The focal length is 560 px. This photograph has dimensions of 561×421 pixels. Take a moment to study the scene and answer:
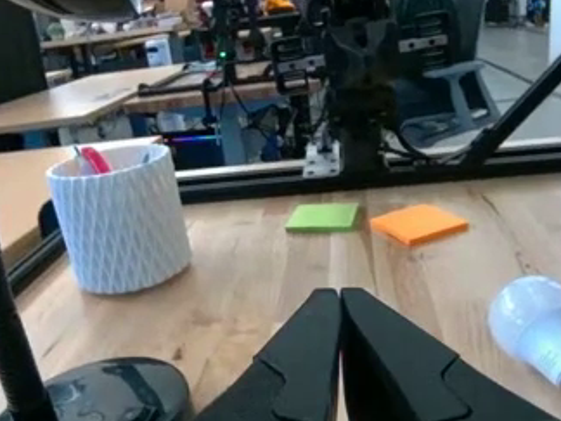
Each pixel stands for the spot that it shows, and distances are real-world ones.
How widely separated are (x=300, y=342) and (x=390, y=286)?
42.1 centimetres

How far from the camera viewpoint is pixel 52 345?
0.469 meters

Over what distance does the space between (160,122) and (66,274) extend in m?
2.055

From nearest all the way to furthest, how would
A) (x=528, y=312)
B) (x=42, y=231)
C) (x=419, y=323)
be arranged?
(x=528, y=312)
(x=419, y=323)
(x=42, y=231)

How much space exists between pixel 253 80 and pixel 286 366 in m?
2.185

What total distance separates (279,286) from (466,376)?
44.9 cm

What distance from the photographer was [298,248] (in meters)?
0.590

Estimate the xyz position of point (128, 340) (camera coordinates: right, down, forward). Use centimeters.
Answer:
(-12.4, 10.7, 46.2)

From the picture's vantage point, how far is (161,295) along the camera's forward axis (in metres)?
0.530

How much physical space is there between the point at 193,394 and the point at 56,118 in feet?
6.090

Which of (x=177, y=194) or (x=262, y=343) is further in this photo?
(x=177, y=194)

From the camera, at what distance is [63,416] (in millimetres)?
327

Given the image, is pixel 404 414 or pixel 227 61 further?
pixel 227 61

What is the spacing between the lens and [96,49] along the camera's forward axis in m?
4.209

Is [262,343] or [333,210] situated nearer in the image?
[262,343]

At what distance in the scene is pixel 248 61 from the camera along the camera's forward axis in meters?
2.390

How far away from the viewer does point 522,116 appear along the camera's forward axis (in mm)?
691

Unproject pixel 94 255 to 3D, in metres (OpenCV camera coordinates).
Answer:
(-0.171, 0.042, 0.520)

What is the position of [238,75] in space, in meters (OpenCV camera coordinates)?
(-0.169, -0.542, 2.262)

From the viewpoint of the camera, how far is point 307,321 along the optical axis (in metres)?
0.088

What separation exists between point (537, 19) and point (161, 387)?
5.196 metres

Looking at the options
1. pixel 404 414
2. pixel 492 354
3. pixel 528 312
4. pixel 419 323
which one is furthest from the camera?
pixel 419 323

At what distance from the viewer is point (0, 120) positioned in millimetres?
2174
